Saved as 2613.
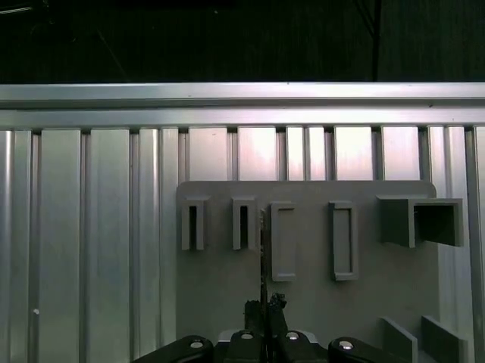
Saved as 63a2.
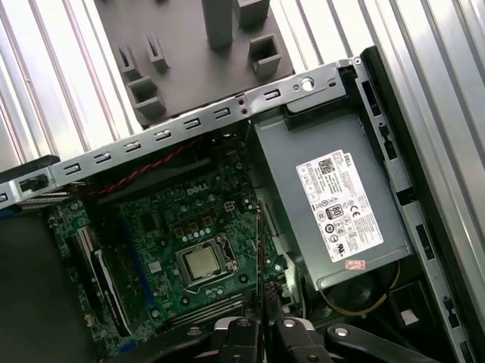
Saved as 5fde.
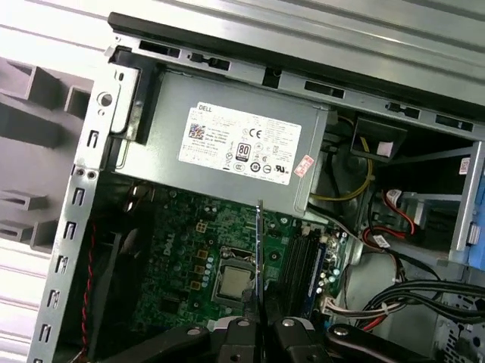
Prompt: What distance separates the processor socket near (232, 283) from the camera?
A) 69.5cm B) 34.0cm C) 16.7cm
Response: B) 34.0cm

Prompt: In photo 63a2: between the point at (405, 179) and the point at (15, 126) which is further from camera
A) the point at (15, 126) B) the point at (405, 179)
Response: A) the point at (15, 126)

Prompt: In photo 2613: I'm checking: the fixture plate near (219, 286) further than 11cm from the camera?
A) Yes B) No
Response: A) Yes

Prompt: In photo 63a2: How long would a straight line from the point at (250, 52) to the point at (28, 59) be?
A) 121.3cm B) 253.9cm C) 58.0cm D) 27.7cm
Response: D) 27.7cm

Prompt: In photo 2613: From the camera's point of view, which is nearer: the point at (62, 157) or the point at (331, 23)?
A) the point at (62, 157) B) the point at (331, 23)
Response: A) the point at (62, 157)

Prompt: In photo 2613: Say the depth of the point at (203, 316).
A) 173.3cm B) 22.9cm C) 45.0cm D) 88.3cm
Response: B) 22.9cm

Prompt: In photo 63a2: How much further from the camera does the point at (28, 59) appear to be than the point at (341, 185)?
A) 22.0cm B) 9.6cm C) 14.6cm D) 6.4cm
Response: C) 14.6cm

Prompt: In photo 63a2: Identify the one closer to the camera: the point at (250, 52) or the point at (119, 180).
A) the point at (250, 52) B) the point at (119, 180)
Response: B) the point at (119, 180)

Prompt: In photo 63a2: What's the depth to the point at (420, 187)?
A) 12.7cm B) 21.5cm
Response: B) 21.5cm

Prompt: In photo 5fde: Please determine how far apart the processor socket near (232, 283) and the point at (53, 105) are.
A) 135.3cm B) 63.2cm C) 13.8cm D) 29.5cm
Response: D) 29.5cm

